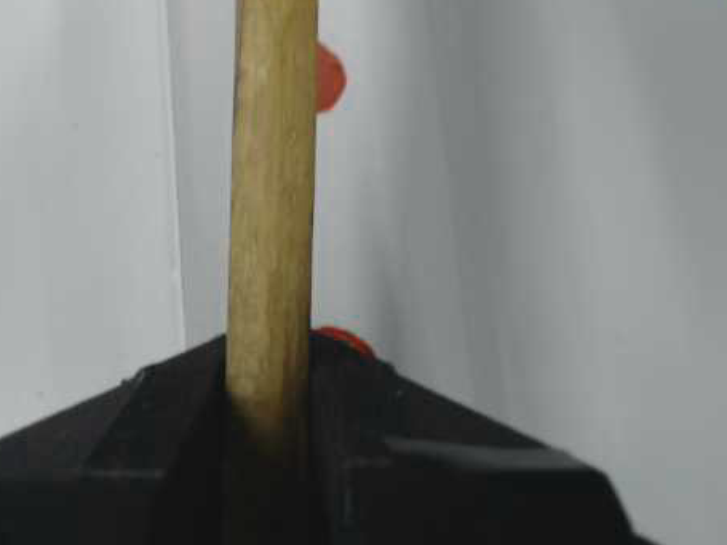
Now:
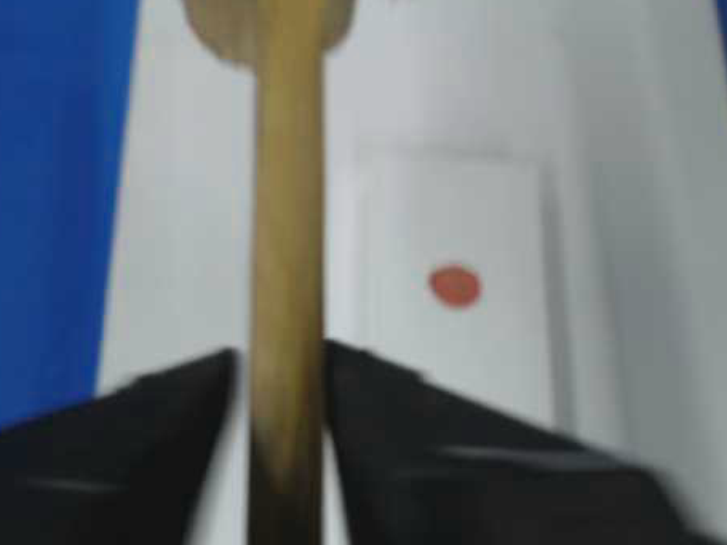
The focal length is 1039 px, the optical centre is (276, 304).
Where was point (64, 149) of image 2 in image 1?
out of view
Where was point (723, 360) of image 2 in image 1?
out of view
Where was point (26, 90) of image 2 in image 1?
out of view
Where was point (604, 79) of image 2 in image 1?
out of view
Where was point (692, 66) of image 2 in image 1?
out of view
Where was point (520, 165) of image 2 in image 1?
out of view
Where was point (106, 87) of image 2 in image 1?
out of view
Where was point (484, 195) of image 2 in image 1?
out of view
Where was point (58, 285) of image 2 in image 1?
out of view
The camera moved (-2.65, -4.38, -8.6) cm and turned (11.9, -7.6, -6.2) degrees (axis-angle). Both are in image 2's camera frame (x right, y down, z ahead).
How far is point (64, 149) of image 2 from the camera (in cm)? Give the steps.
In image 1: out of view, so can't triangulate
Depth ≈ 36.4 cm
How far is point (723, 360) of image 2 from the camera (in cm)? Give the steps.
In image 1: out of view, so can't triangulate
Depth ≈ 34.0 cm
